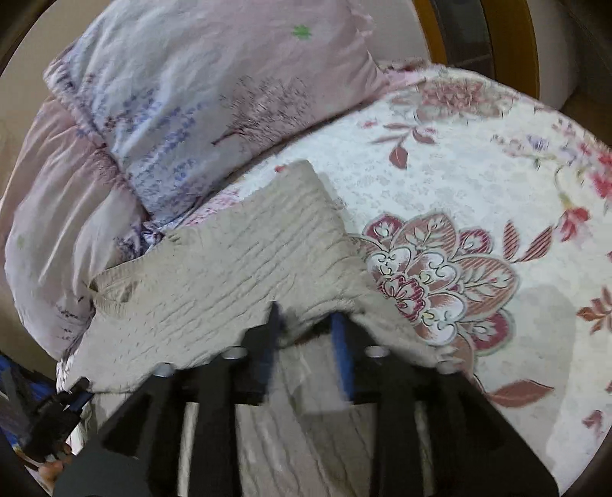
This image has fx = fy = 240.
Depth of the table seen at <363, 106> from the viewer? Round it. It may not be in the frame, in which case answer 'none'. none
What's the distance between pixel <215, 339> and pixel <362, 178>? No need to be exact. 171 mm
How far does the camera sit from pixel <496, 347>? No need to be exact. 81 mm
What's the range from the camera to the sweater seen at <214, 275>? No need to be exact. It may not be in the frame, in which case answer 'none'. 186 mm
Estimate the distance that separates pixel <180, 176> and the flowered bedspread seen at <478, 184>. No need to be exact. It may not be in the frame, in which case answer 'none'. 315 mm
